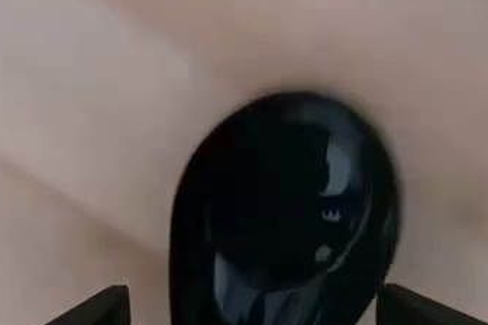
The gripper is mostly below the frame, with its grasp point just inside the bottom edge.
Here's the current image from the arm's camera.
The lateral offset of the glossy black teardrop plate at (277, 238) from the gripper fingertips is 0.2 in to the right.
In the tool frame, the up-or-down offset from the tool line to the glossy black teardrop plate at (277, 238) is 0.6 in up.
The forward offset of the glossy black teardrop plate at (277, 238) from the gripper's fingertips along the gripper's pointing direction is 0.4 in.
